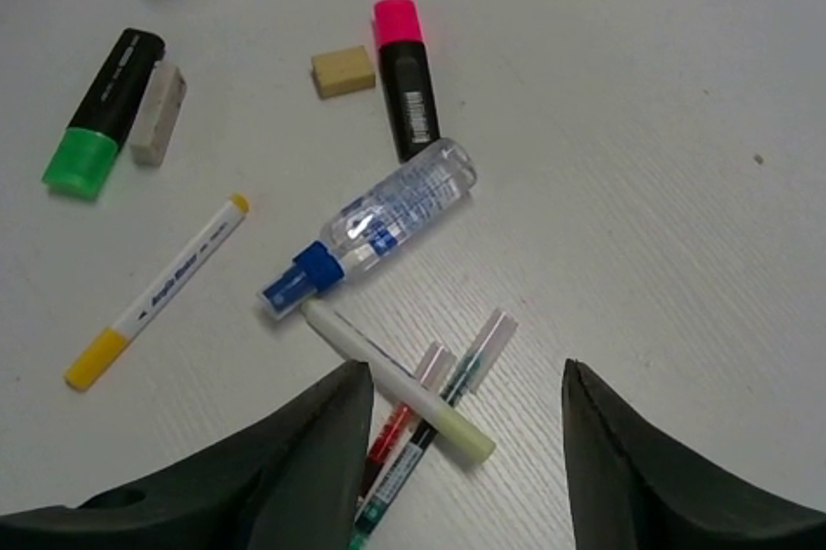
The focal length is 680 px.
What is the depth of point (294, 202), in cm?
37.3
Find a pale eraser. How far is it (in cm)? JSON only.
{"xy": [159, 108], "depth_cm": 36.0}
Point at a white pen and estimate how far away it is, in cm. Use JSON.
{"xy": [341, 335], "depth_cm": 34.0}
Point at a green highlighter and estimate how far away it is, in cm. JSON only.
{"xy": [82, 162], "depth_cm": 34.9}
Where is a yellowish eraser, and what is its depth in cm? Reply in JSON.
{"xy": [345, 70], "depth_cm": 39.3}
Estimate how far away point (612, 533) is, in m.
0.089
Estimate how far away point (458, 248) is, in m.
0.377
